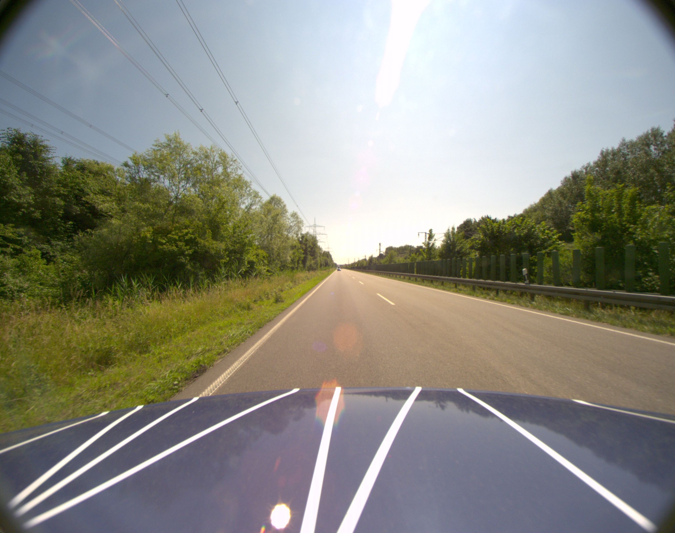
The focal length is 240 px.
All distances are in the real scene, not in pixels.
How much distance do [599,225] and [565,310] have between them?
4393mm

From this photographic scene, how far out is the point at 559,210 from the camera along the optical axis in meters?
43.8

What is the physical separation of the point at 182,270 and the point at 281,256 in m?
19.2

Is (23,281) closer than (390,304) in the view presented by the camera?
No

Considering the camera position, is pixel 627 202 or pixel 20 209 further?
pixel 20 209

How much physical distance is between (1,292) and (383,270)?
1483 inches

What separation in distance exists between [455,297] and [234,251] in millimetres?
12635

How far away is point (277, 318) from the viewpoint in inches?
314

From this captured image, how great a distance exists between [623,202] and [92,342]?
54.2 feet

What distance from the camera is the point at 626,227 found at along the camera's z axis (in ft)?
28.9

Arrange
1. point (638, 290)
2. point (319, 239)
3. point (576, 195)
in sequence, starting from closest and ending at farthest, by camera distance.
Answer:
point (638, 290), point (576, 195), point (319, 239)

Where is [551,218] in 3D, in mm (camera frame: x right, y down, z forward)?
(40070, -9616, 44690)

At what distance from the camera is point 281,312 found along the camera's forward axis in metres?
8.87

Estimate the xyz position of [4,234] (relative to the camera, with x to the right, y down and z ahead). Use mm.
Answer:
(-24766, -2532, 17578)

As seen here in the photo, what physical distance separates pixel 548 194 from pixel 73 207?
7934 cm

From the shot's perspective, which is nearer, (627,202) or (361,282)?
(627,202)

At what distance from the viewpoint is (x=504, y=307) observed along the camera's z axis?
353 inches

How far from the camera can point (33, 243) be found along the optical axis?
63.1 feet

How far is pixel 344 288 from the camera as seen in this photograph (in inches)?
712

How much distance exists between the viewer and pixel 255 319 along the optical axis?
768 centimetres

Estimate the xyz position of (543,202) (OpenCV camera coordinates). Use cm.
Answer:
(4266, -1382, 4941)

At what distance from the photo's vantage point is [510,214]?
62107 millimetres

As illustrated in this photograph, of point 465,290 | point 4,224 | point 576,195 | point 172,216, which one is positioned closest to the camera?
point 465,290
